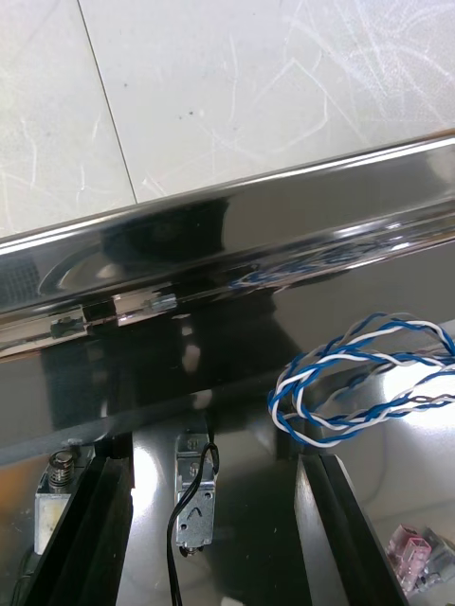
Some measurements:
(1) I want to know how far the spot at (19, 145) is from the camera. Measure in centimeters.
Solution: 8.3 centimeters, roughly.
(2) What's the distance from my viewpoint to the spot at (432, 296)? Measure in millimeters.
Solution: Looks like 108 millimeters.
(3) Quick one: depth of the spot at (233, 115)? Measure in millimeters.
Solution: 88 millimeters or so.
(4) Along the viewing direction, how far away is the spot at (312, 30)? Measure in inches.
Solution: 3.4 inches or so.
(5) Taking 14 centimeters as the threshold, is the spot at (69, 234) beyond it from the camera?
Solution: No
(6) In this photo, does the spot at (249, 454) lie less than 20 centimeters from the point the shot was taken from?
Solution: Yes
